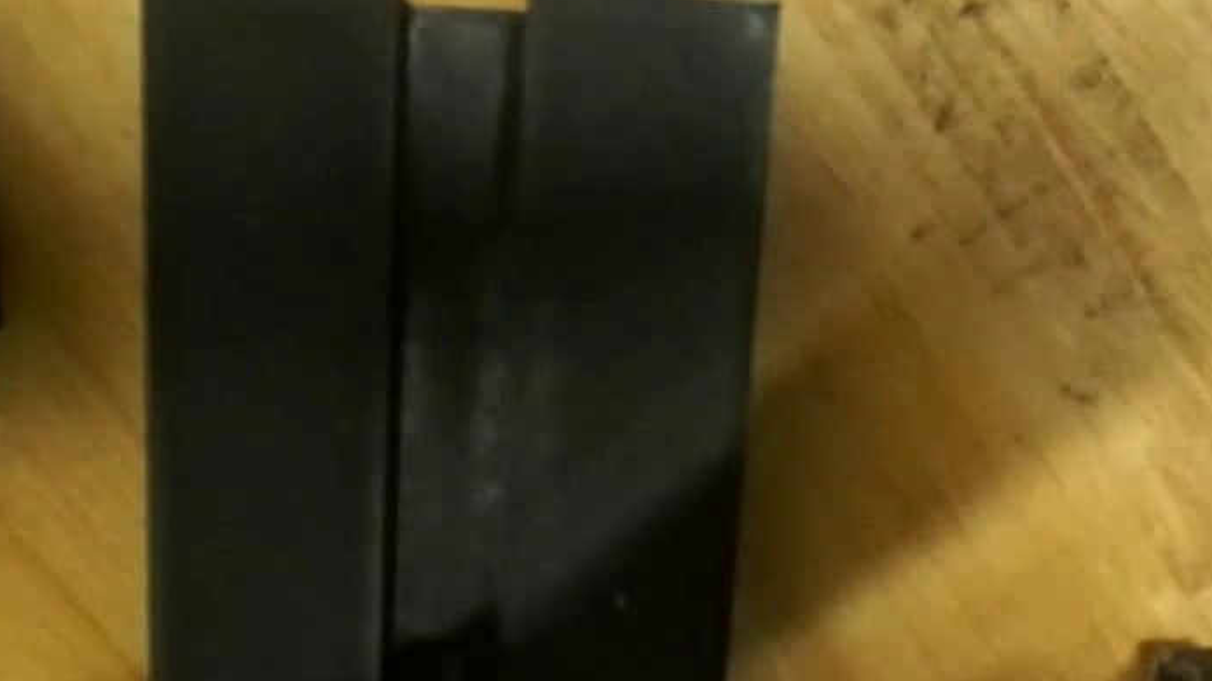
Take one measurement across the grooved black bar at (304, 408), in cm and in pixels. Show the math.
Actual span ≈ 2.7 cm
Endpoints: (149, 408), (390, 408)
Apparent span = 390 - 149 = 241 px
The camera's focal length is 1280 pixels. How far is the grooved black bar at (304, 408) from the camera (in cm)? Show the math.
Depth = focal length × actual span / apparent span = 1280 × 2.7 / 241 = 14.3 cm
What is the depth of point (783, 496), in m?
0.153
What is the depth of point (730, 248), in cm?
14.0
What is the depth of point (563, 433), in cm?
14.5
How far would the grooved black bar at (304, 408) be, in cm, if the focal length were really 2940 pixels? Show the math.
Depth = focal length × actual span / apparent span = 2940 × 2.7 / 241 = 32.9 cm
